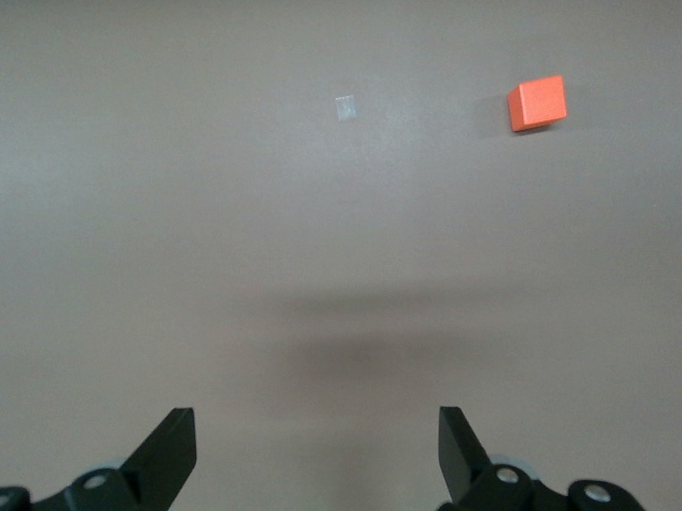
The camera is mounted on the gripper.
Where along the depth axis is pixel (622,150), counting from the camera?
Answer: 52.1 cm
At what distance from the camera does pixel (188,71) appear?
Answer: 55.6 cm
Please give distance of pixel (232,106) from pixel (331,46).
Answer: 15.4 cm
Give the depth of pixel (232,106) relative to the camera.
Answer: 55.7 cm
What's the distance from my viewpoint to pixel (639,398)?
Answer: 56.3 cm
